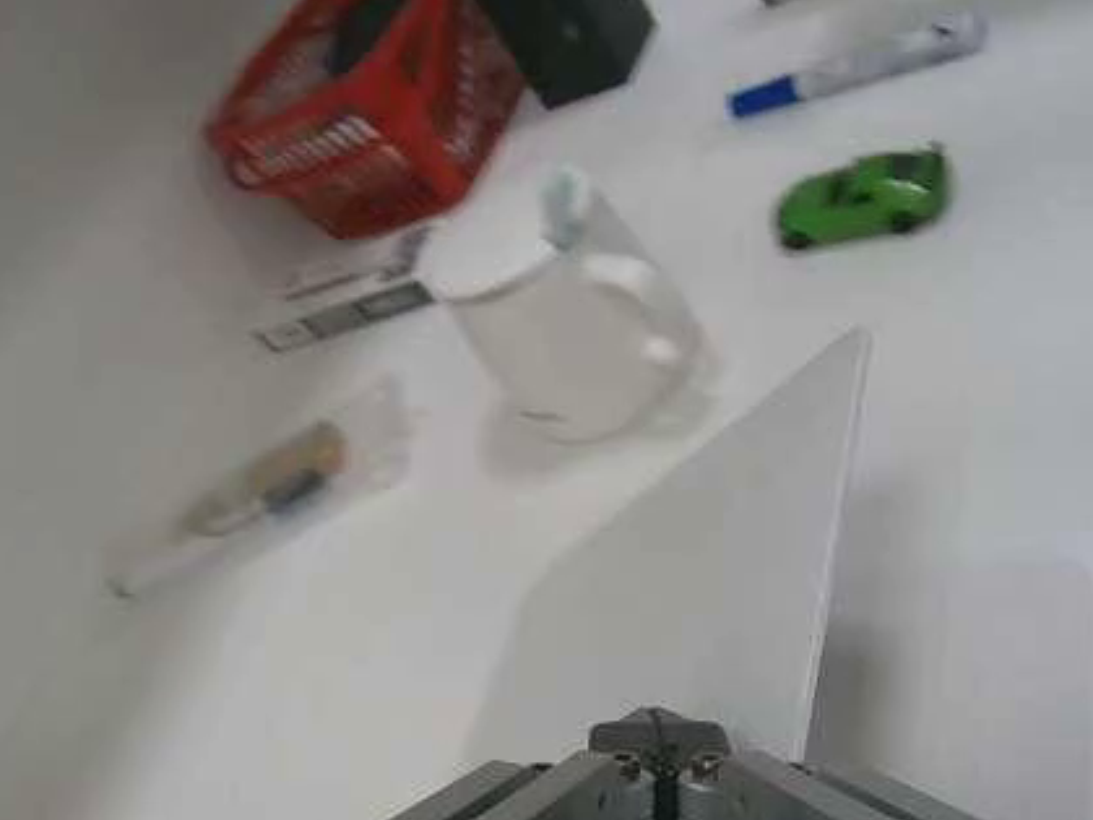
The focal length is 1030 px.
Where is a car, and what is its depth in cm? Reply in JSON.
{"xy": [860, 193], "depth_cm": 50.8}
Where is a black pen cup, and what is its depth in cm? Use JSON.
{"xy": [566, 9], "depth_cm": 73.0}
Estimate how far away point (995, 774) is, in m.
0.311
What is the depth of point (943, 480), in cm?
38.9
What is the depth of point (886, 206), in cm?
49.5
